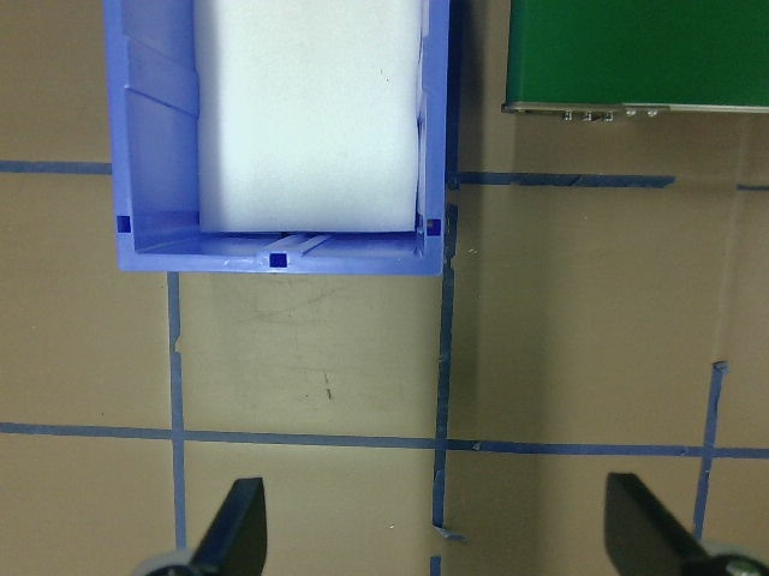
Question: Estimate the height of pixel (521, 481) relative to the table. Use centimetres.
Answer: about 0.0 cm

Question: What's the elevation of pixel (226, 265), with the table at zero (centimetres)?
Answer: about 14.0 cm

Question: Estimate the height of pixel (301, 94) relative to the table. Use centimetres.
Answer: about 3.1 cm

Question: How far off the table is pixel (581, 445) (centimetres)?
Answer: about 0.0 cm

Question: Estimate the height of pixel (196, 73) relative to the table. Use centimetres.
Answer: about 3.5 cm

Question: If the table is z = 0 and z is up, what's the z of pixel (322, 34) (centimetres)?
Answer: about 3.1 cm

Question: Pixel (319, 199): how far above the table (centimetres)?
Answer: about 3.2 cm

